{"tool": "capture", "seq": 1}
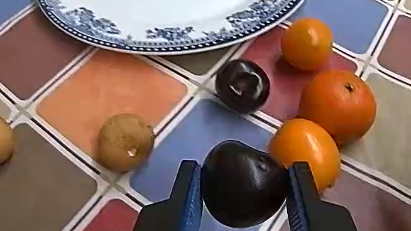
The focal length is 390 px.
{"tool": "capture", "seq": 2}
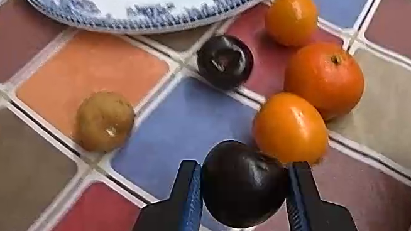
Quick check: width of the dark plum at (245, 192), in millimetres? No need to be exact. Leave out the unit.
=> 27
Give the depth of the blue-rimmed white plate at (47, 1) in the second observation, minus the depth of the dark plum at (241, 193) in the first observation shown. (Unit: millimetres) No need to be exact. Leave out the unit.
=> 113
